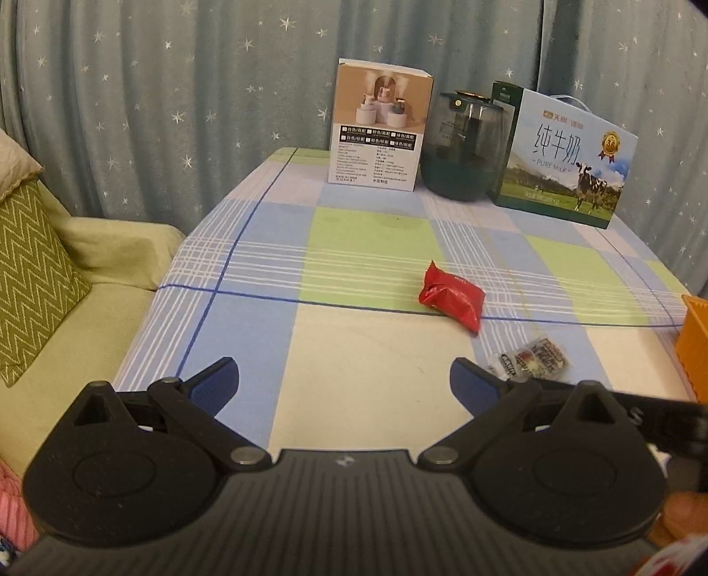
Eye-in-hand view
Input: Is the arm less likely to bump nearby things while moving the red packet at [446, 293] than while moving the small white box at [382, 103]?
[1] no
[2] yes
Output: 2
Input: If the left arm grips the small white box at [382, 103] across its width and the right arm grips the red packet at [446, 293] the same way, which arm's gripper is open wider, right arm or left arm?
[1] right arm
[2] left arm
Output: 2
